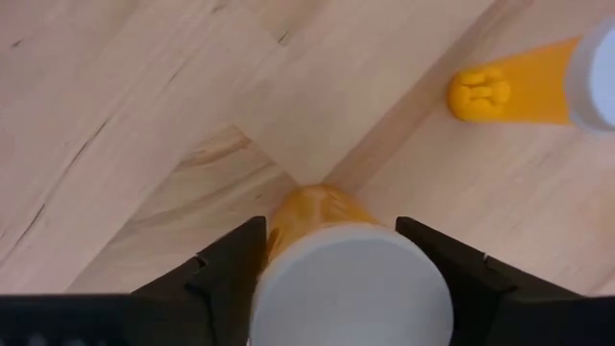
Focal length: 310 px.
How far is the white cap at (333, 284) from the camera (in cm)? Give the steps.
True span: about 4.0 cm
Opposite edges: (258, 284), (445, 284)
Span in pixels = 445 - 258 = 187 px
Depth = focal length * true span / span in pixels = 310 * 4.0 / 187 = 6.6 cm
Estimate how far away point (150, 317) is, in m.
0.039
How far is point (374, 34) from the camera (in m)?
0.121
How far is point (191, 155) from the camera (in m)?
0.122
